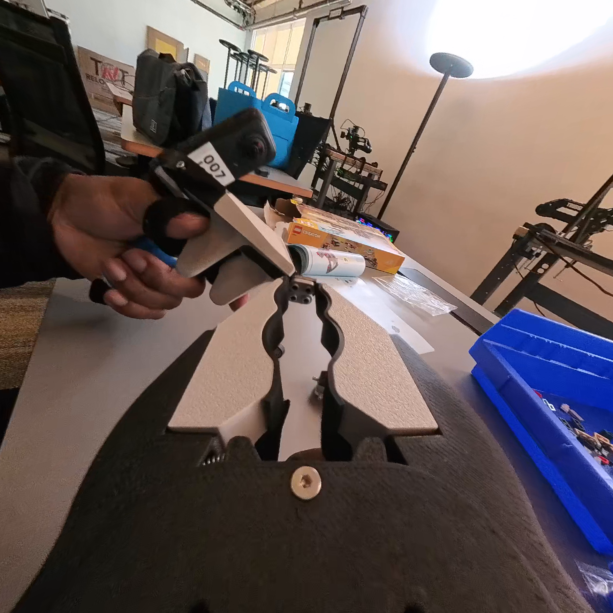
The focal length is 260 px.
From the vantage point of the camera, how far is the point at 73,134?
108.0 centimetres

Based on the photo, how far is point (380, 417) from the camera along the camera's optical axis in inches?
2.64

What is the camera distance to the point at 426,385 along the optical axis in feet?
0.25

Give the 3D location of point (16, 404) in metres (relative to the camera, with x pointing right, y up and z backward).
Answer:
(-0.174, -0.059, -0.155)

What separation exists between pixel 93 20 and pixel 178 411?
812.2cm

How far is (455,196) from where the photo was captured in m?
2.60

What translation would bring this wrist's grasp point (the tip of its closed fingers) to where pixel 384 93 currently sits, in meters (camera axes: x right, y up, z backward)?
(0.979, 2.668, -3.080)

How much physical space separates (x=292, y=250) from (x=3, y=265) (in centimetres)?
37.6

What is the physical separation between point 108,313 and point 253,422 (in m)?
0.24

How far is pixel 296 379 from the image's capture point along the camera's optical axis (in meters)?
0.24

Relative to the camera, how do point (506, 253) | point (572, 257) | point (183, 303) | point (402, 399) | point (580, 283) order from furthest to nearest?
point (580, 283) > point (506, 253) > point (572, 257) > point (183, 303) > point (402, 399)

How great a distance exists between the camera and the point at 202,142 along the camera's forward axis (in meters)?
0.22

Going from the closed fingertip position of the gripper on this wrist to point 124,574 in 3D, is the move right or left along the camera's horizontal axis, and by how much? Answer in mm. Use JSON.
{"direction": "left", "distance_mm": 27}

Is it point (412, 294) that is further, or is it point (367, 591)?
point (412, 294)

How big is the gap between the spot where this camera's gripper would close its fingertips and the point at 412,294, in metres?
0.40

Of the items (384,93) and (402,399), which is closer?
(402,399)

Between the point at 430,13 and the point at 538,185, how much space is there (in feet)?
7.48

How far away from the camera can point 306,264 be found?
408 mm

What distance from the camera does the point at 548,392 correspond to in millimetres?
372

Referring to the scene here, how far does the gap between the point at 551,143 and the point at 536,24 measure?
953 mm

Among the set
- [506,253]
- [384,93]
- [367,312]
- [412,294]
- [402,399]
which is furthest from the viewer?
[384,93]

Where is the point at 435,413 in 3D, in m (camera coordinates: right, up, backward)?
(0.035, -0.029, -0.069)

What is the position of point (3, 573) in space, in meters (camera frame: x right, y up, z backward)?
(-0.125, -0.110, -0.106)

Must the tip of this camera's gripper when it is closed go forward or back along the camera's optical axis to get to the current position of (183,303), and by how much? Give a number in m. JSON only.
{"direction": "forward", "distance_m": 0.126}

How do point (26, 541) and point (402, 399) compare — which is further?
point (26, 541)

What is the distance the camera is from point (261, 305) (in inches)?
4.30

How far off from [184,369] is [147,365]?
0.16m
